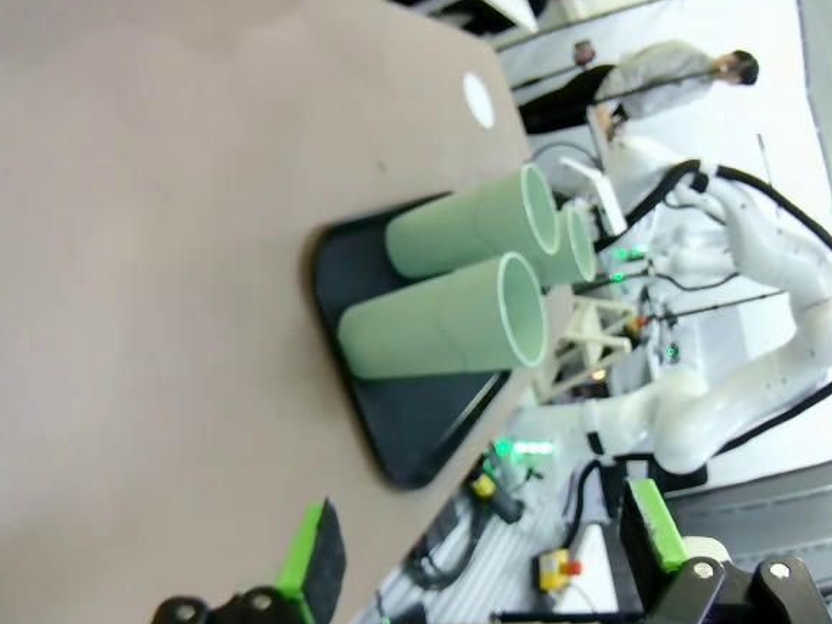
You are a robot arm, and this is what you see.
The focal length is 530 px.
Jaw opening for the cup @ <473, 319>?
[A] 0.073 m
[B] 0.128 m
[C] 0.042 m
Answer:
A
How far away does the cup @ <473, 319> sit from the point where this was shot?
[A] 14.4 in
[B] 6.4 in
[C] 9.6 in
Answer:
A
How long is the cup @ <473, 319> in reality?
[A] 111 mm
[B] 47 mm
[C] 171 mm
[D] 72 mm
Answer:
C
